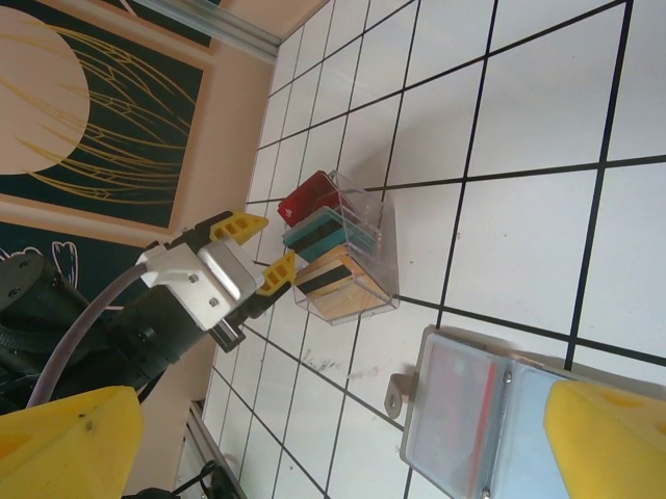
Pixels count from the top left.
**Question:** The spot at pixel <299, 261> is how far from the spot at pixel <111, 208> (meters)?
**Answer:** 0.460

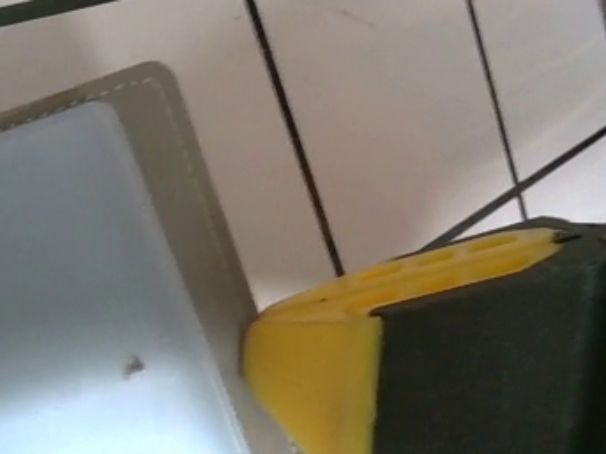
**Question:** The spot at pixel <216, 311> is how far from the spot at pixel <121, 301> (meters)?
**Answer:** 0.020

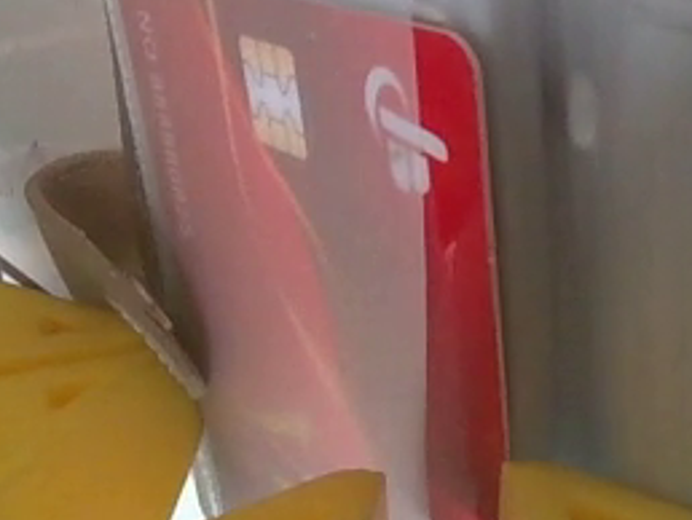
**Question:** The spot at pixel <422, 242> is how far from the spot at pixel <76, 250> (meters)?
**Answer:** 0.068

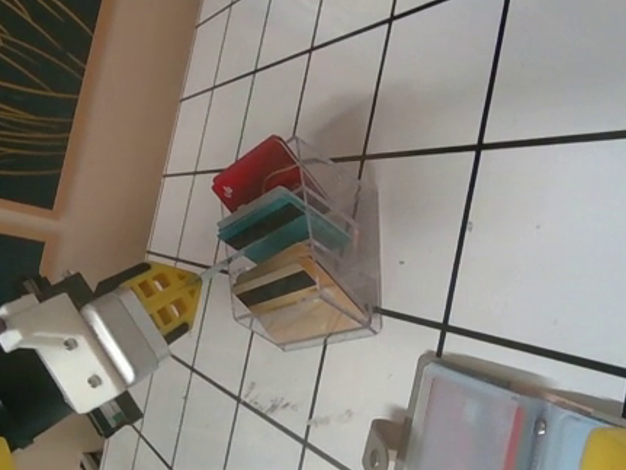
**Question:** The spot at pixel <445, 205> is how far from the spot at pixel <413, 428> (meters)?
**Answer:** 0.124

